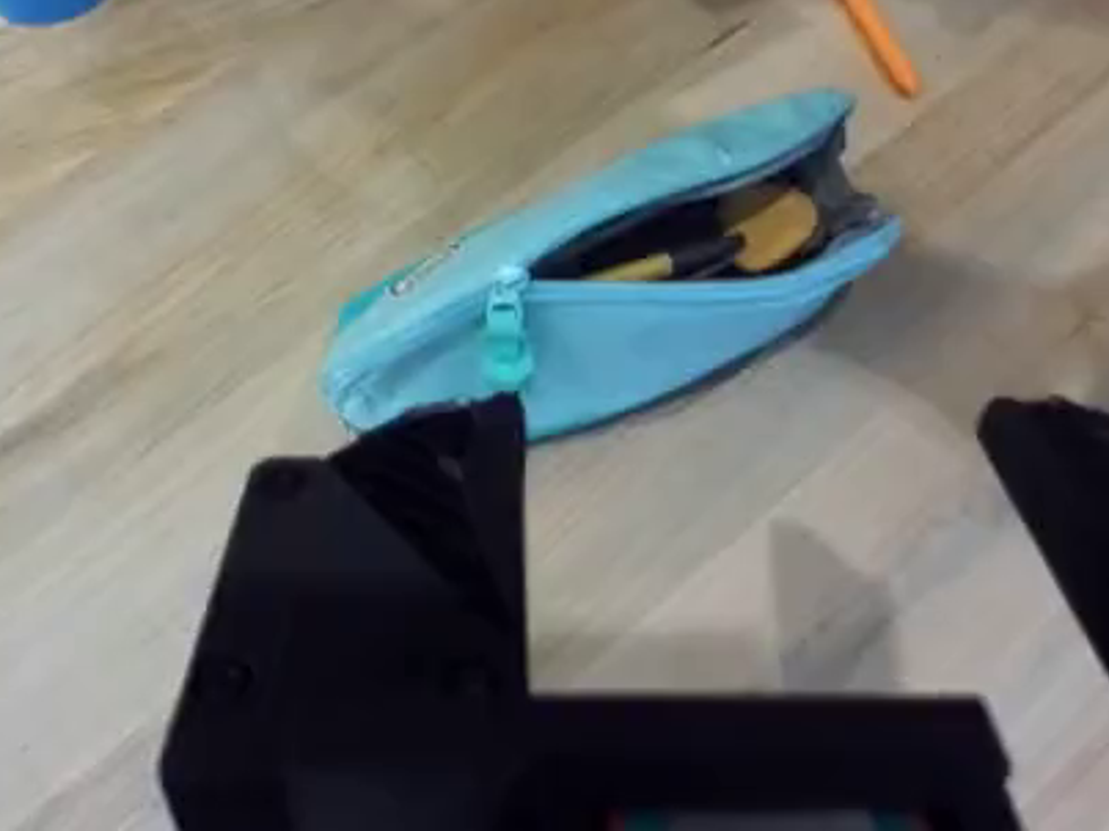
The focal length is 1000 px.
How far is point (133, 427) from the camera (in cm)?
42.6
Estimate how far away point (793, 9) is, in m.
0.496
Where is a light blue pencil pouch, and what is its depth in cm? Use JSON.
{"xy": [471, 331], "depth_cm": 35.6}
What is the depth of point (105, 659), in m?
0.395
